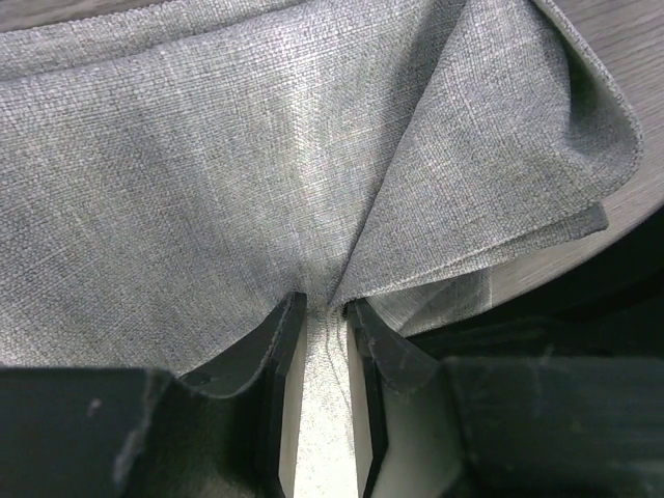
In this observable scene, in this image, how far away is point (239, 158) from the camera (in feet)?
0.382

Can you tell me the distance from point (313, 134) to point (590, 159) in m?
0.080

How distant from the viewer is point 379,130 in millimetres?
134

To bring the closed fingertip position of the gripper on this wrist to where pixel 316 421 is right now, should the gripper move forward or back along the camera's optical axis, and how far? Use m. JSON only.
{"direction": "forward", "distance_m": 0.022}

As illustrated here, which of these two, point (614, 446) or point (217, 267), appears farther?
point (217, 267)

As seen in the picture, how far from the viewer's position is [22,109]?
0.092 metres

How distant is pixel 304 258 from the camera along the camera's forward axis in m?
0.138

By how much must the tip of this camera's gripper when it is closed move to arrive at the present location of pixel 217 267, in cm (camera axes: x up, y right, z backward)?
(1.3, -3.3, 2.2)

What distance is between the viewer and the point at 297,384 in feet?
0.389

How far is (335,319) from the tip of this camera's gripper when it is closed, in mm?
9

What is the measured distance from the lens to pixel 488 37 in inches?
4.66

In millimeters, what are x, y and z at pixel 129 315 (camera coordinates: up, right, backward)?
(-19, -61, -120)

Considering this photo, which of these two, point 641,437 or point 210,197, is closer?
point 641,437

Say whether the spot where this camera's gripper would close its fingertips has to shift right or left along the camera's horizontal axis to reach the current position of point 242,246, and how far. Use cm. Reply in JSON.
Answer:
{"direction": "left", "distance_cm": 2.5}

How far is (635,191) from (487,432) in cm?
23.5

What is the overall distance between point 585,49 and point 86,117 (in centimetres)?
14.0

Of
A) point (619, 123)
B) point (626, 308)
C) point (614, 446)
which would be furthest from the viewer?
point (619, 123)

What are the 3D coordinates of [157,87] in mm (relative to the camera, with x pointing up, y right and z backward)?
(41, -44, -101)

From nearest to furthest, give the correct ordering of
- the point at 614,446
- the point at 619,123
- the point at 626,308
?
the point at 614,446 < the point at 626,308 < the point at 619,123

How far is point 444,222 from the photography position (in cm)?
12.5

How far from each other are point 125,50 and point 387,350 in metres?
0.095

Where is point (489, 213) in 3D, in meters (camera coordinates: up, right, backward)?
(0.011, 0.047, -0.123)

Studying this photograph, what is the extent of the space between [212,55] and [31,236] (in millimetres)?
65

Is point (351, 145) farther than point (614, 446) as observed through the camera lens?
Yes

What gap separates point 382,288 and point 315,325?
31 mm

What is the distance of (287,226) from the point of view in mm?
132

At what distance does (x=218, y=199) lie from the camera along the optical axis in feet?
0.390
